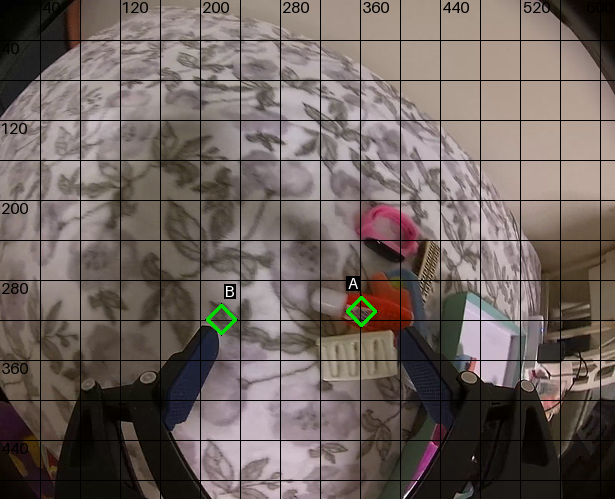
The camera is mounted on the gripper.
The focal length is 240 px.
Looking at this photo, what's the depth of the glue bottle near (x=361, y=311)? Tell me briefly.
It's about 16.0 centimeters away.
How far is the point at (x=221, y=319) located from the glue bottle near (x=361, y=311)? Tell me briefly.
approx 9.8 centimeters
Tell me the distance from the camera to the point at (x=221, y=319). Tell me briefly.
The point at (x=221, y=319) sits about 15.3 centimeters away.
